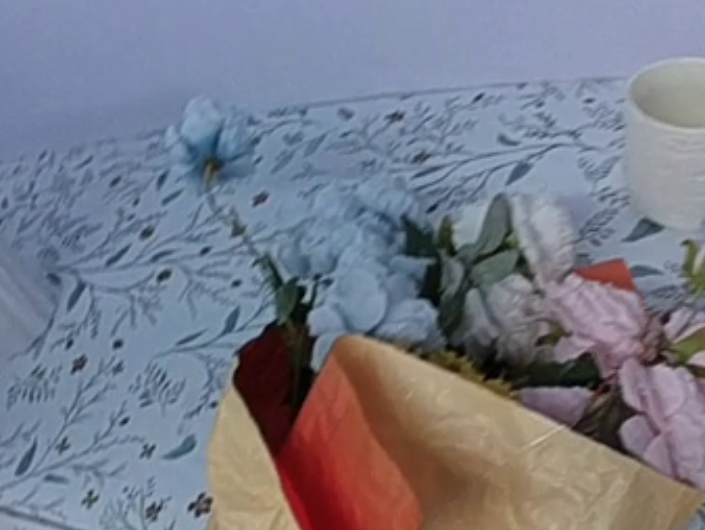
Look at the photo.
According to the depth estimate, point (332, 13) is 63.1 cm from the camera.
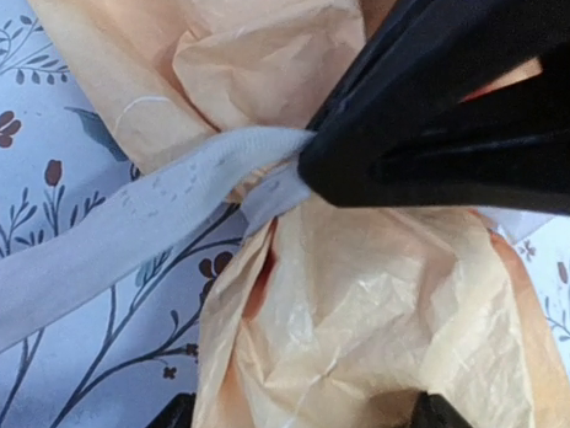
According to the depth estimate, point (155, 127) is 10.5 cm from the camera.
